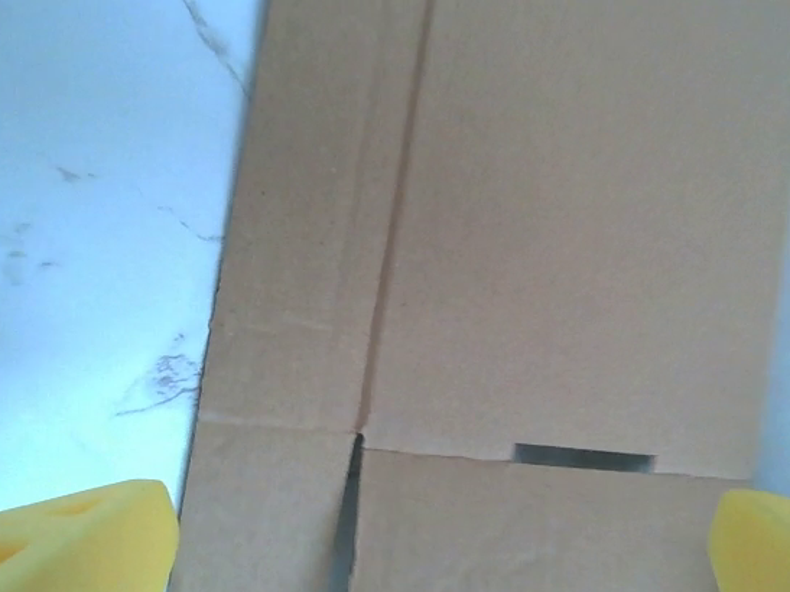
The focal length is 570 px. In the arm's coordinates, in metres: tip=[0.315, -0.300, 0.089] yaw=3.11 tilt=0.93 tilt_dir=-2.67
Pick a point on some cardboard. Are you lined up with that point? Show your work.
Cardboard: pixel (556, 253)
Spot straight below the gripper: (215, 426)
Error right in the picture ~ 0.107 m
Error up in the picture ~ 0.046 m
Picture right, in the arm's axes = (cos(yaw), sin(yaw)) = (cos(3.11), sin(3.11)) = (-1.000, 0.032)
Picture up, in the arm's axes = (-sin(yaw), cos(yaw)) = (-0.032, -1.000)
Move = error right * picture right + error up * picture up = 0.107 * (-1.000, 0.032) + 0.046 * (-0.032, -1.000) = (-0.108, -0.043) m
Target = tip + move = (0.315, -0.300) + (-0.108, -0.043) = (0.207, -0.343) m
Length of the move = sqrt((-0.108)**2 + (-0.043)**2) = 0.116 m
Lined up (within 0.02 m)? 0.116 >= 0.02, so no
